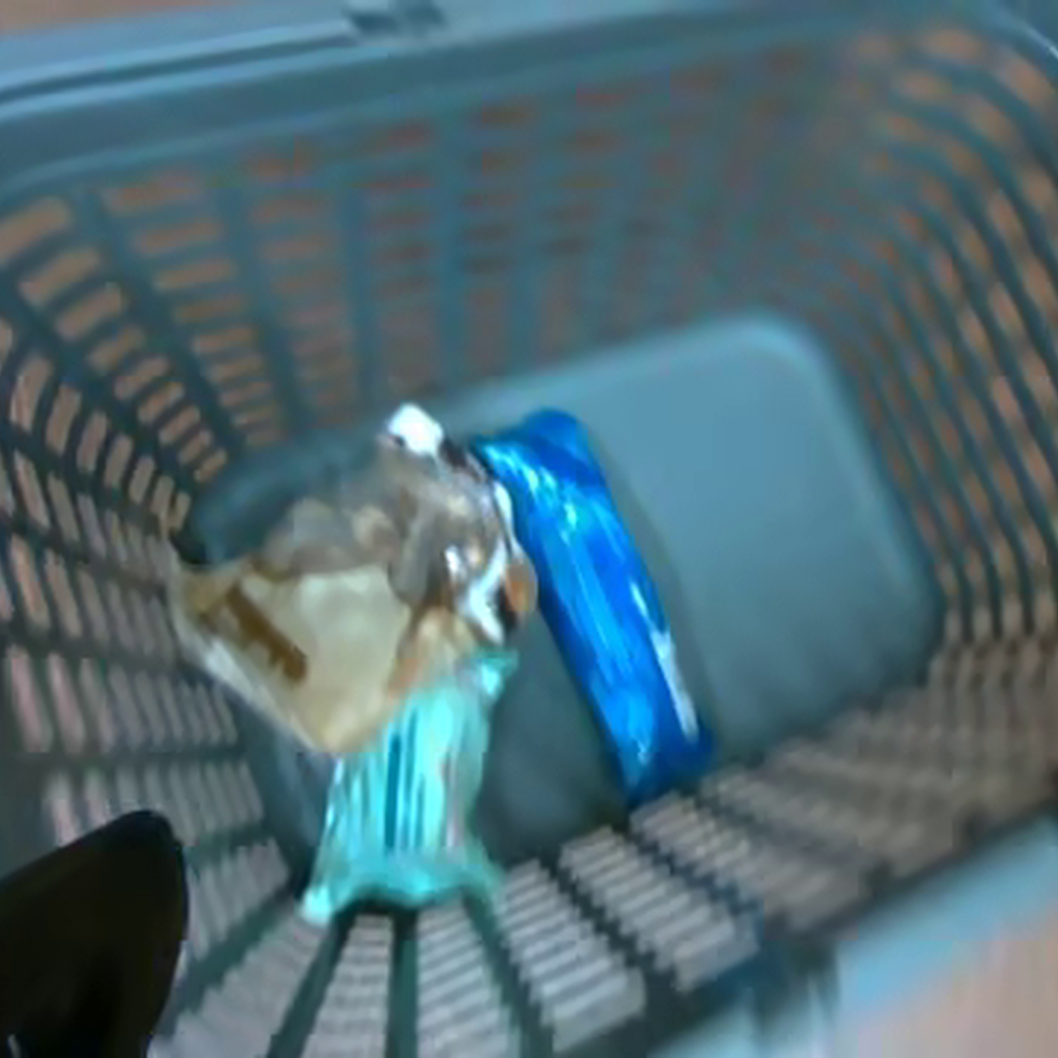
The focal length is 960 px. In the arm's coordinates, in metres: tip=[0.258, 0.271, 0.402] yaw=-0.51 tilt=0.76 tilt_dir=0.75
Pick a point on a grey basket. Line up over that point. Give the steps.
Grey basket: at (868, 245)
Spot straight below the gripper: (443, 801)
Gap right in the picture ≈ 0.183 m
Gap up in the picture ≈ 0.271 m
Picture right, in the arm's axes = (cos(yaw), sin(yaw)) = (cos(-0.51), sin(-0.51)) = (0.873, -0.488)
Picture up, in the arm's axes = (-sin(yaw), cos(yaw)) = (0.488, 0.873)
Move = gap right × picture right + gap up × picture up = 0.183 × (0.873, -0.488) + 0.271 × (0.488, 0.873) = (0.292, 0.147) m
Target = tip + move = (0.258, 0.271) + (0.292, 0.147) = (0.550, 0.418) m
Length of the move = √(0.292² + 0.147²) = 0.327 m
Lined up before moving (within 0.02 m)? 0.327 ≥ 0.02, so no
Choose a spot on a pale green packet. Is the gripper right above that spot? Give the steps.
Pale green packet: at (398, 850)
Spot straight below the gripper: (443, 801)
Gap right in the picture ≈ -0.018 m
Gap up in the picture ≈ -0.021 m
Picture right, in the arm's axes = (cos(yaw), sin(yaw)) = (cos(-0.51), sin(-0.51)) = (0.873, -0.488)
Picture up, in the arm's axes = (-sin(yaw), cos(yaw)) = (0.488, 0.873)
Move = gap right × picture right + gap up × picture up = -0.018 × (0.873, -0.488) + (-0.021) × (0.488, 0.873) = (-0.026, -0.010) m
Target = tip + move = (0.258, 0.271) + (-0.026, -0.010) = (0.232, 0.261) m
Length of the move = √((-0.026)² + (-0.010)²) = 0.028 m
Lined up (within 0.02 m)? 0.028 ≥ 0.02, so no
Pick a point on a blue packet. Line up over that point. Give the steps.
Blue packet: at (601, 606)
Spot straight below the gripper: (443, 801)
Gap right in the picture ≈ 0.068 m
Gap up in the picture ≈ 0.092 m
Picture right, in the arm's axes = (cos(yaw), sin(yaw)) = (cos(-0.51), sin(-0.51)) = (0.873, -0.488)
Picture up, in the arm's axes = (-sin(yaw), cos(yaw)) = (0.488, 0.873)
Move = gap right × picture right + gap up × picture up = 0.068 × (0.873, -0.488) + 0.092 × (0.488, 0.873) = (0.104, 0.047) m
Target = tip + move = (0.258, 0.271) + (0.104, 0.047) = (0.362, 0.318) m
Length of the move = √(0.104² + 0.047²) = 0.114 m
Lined up before moving (within 0.02 m)? 0.114 ≥ 0.02, so no
